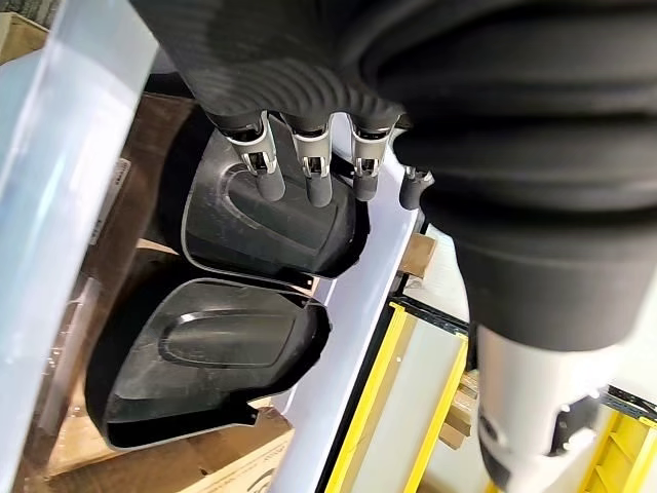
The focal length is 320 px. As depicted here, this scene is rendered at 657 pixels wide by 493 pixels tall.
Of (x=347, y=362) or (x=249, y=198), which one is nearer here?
(x=249, y=198)

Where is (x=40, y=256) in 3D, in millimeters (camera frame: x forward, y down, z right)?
(129, -3, -118)

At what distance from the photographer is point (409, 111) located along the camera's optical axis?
0.206ft

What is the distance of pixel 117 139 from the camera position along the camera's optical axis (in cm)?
13.6

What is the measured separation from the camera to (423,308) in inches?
51.22

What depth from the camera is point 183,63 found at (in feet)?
0.257

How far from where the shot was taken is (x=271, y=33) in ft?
0.214

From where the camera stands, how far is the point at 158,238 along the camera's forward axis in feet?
0.828

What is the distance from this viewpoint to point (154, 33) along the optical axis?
0.234 ft

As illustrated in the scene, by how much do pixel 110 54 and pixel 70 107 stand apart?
0.084 feet

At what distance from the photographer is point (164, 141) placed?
0.239m

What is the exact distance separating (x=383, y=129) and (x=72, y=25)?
0.400 ft

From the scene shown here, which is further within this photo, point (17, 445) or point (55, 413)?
point (55, 413)

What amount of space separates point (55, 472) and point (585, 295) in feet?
1.203

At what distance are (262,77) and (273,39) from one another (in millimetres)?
14

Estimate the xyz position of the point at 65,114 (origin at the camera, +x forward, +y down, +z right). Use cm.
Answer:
(12.2, -5.7, -10.3)

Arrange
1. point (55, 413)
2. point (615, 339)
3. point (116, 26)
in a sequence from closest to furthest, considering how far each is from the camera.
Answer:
1. point (615, 339)
2. point (116, 26)
3. point (55, 413)

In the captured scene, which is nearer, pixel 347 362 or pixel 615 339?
pixel 615 339

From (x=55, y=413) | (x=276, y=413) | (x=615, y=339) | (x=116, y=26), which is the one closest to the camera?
(x=615, y=339)

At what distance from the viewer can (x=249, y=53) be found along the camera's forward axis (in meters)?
0.072

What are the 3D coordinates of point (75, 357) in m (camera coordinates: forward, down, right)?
(0.244, 0.070, -0.197)

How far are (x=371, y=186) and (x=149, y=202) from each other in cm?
17.2

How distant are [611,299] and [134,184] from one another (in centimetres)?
28.6
